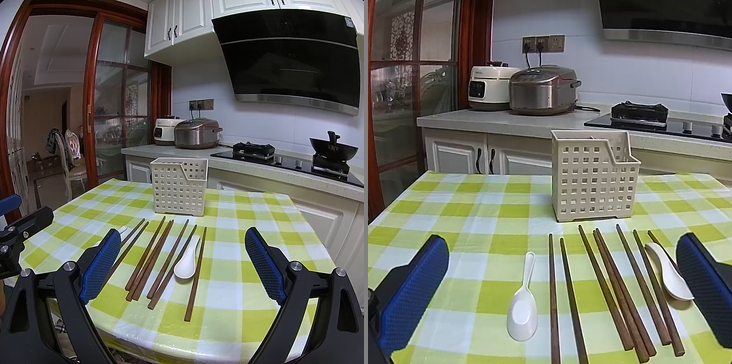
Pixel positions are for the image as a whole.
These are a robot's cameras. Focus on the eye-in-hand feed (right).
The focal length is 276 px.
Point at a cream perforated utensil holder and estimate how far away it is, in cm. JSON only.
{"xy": [594, 175], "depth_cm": 45.8}
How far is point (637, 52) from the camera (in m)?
1.27
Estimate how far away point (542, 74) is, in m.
1.11
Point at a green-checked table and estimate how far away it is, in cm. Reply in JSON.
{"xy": [457, 224], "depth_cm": 44.9}
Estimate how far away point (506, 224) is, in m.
0.46
